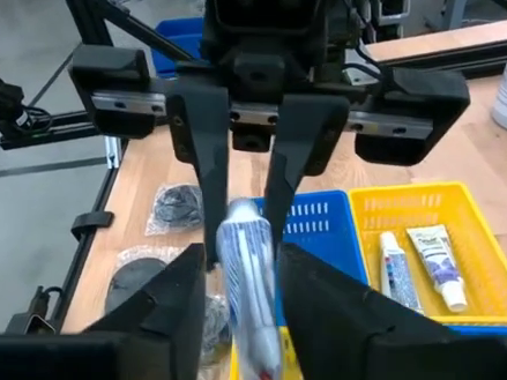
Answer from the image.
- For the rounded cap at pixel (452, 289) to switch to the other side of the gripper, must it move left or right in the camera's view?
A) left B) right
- A
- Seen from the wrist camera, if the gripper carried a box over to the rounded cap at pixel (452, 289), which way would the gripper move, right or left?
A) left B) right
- B
